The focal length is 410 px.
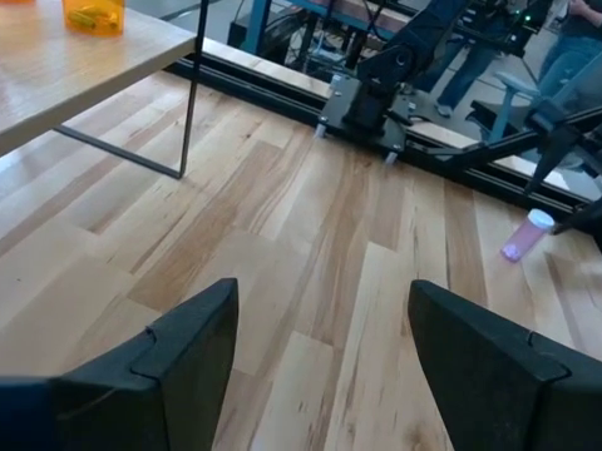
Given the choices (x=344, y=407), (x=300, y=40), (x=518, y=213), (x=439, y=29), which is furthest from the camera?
(x=300, y=40)

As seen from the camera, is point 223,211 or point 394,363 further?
point 223,211

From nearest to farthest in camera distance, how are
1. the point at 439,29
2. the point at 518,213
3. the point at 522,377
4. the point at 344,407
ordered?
the point at 522,377
the point at 344,407
the point at 439,29
the point at 518,213

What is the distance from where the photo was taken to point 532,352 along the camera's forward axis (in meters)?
0.067

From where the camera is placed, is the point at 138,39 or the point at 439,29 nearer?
the point at 138,39

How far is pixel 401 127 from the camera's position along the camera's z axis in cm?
60.2

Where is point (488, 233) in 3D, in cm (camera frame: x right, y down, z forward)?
(23.5, 1.0, 51.1)

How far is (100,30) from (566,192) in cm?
64.1

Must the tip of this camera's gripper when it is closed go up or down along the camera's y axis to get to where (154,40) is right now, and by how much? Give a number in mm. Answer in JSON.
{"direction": "up", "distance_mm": 159}

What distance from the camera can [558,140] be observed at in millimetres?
476

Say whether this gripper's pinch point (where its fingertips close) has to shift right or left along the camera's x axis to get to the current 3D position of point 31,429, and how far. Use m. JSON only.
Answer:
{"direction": "left", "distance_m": 0.032}

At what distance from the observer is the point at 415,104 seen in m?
0.631

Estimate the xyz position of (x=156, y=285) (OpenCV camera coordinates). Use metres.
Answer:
(-0.115, 0.047, 0.318)

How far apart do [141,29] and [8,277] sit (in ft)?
0.690

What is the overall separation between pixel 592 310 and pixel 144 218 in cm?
48.3

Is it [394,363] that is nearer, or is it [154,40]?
[154,40]

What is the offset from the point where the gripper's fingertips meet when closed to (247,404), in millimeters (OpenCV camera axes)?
(-44, 99, 159)

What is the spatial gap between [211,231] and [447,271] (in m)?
0.248

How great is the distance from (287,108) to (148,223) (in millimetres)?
309

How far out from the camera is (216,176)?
1.461 feet

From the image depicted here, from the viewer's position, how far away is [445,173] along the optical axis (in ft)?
1.918

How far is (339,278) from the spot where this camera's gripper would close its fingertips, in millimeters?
274

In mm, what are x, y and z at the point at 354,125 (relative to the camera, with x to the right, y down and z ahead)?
(76, -142, 583)

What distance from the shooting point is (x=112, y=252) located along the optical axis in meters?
0.330

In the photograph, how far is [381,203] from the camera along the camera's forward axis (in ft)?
1.622

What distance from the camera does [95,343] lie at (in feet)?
0.885

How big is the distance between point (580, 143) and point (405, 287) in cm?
26.6
